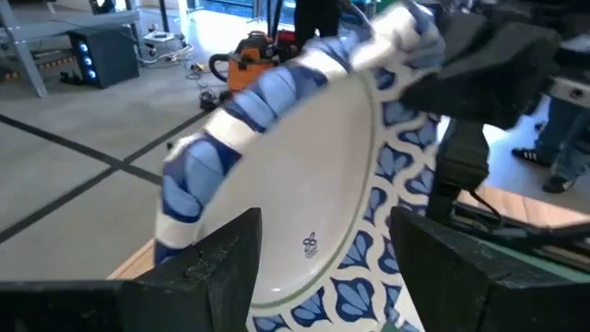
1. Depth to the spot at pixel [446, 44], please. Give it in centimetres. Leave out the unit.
19
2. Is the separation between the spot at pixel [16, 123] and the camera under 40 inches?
No.
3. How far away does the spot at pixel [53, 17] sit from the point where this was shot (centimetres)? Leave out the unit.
254
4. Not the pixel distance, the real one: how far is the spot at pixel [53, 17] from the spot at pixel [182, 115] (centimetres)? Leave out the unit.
144
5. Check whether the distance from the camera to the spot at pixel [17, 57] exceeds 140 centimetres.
Yes.
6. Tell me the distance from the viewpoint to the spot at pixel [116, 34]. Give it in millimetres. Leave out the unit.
2708
